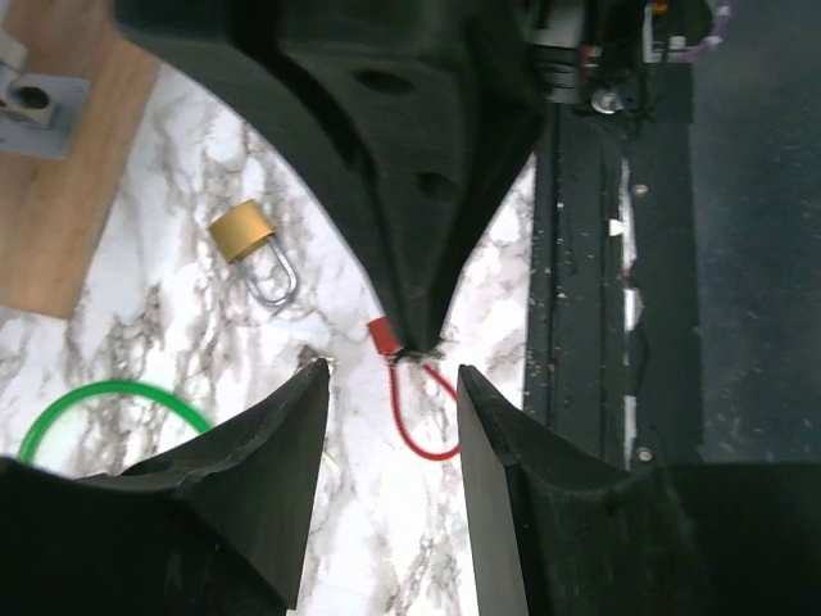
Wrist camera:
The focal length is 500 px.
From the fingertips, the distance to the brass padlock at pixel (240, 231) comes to 15.8 in.
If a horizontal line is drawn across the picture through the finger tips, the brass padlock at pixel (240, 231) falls above it.
